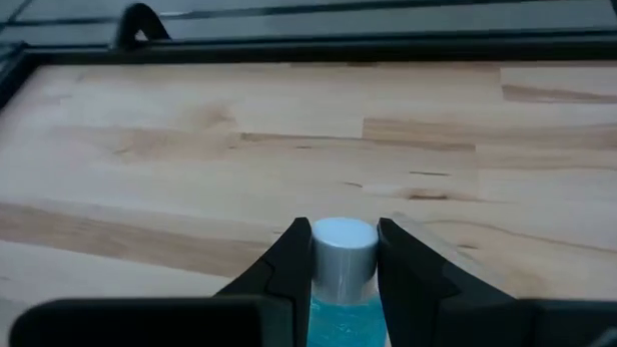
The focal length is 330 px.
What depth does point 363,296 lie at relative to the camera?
0.096 m

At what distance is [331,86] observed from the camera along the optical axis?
1.051ft

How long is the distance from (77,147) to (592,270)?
45.0 cm

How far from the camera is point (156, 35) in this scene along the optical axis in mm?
412

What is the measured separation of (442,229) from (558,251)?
0.072 metres

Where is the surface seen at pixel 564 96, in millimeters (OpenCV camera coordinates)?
(214, -64, 267)

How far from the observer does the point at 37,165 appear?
33.6 centimetres

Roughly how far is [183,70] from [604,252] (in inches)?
16.10

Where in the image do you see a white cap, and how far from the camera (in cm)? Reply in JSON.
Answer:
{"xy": [344, 295], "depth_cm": 9.4}

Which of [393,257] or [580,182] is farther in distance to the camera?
[580,182]

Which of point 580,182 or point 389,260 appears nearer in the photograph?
point 389,260

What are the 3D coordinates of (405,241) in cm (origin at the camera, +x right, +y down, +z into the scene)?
(2.5, 1.8, 8.5)

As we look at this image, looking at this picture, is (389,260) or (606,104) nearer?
(389,260)

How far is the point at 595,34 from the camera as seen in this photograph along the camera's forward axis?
280mm

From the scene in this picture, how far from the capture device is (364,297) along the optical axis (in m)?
0.096

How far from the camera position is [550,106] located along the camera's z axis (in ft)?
0.868

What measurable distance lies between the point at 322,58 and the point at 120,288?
0.905 ft

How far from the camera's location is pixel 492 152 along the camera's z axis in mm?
253
